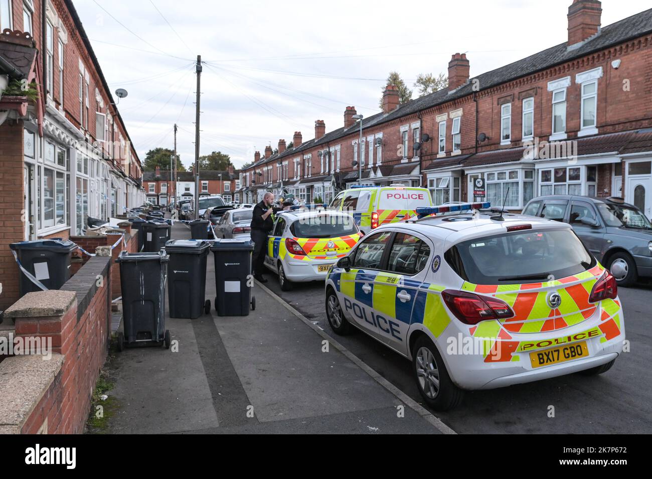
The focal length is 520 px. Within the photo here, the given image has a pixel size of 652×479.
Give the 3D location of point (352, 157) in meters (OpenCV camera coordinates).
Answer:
(2.20, -6.73, 42.47)

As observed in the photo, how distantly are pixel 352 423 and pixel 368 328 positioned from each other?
69.3 inches

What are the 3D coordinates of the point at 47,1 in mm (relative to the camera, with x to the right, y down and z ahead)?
(-5605, -4778, 10414)

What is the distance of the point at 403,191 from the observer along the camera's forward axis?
50.5 feet

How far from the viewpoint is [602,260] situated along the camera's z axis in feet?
34.9

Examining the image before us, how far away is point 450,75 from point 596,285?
28429mm

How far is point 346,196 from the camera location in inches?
664

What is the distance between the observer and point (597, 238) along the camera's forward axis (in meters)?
10.8

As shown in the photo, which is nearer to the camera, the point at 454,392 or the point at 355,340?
the point at 454,392

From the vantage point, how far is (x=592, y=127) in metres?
19.6

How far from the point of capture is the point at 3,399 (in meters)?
2.43

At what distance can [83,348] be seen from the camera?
4.07m

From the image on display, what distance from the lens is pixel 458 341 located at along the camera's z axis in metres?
4.12

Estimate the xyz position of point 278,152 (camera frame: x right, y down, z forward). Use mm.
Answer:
(-7039, -12787, 76062)

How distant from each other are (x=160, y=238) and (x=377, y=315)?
37.7ft

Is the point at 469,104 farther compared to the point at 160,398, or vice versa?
the point at 469,104

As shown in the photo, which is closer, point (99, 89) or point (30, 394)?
point (30, 394)

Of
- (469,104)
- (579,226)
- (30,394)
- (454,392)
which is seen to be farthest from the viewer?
(469,104)

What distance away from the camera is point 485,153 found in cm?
2556

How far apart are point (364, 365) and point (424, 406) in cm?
118

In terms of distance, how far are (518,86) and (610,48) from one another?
503 centimetres

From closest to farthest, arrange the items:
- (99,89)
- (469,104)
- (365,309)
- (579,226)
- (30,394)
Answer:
(30,394)
(365,309)
(579,226)
(99,89)
(469,104)

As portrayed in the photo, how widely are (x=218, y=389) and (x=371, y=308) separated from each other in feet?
6.00
